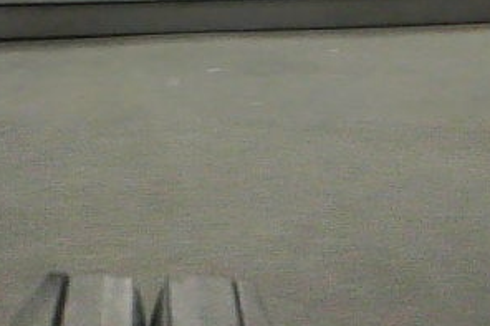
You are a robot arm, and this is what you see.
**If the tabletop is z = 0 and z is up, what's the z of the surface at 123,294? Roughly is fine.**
16 centimeters

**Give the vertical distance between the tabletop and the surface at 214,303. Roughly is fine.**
16 centimeters

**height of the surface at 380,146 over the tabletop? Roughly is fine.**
0 centimeters

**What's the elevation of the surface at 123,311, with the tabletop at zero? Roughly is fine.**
16 centimeters

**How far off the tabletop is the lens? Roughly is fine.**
22 centimeters

